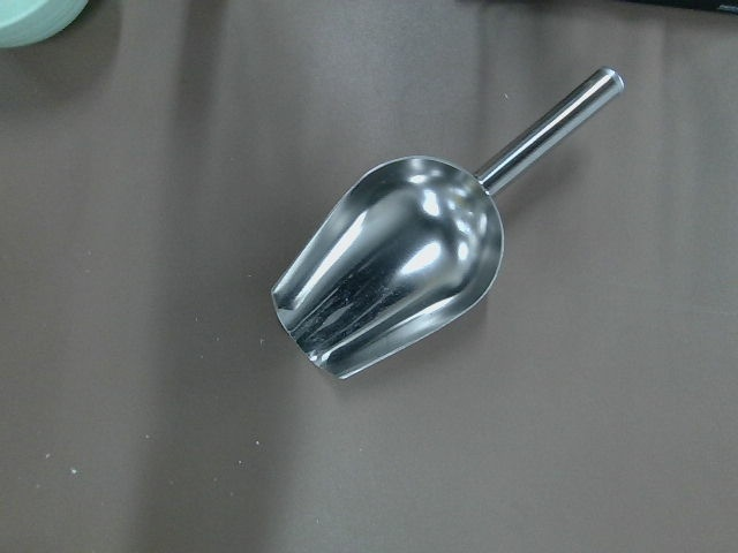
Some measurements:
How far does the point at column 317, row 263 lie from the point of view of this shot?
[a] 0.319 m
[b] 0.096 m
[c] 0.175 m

a

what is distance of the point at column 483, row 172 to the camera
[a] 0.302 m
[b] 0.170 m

a

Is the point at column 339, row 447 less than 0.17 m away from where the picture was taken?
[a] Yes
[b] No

b

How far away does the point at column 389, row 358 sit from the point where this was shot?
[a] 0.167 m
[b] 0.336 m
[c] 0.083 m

b

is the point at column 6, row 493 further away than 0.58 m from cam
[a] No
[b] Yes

a

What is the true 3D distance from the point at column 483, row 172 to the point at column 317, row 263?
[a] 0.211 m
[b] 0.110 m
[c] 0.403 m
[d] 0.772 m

b

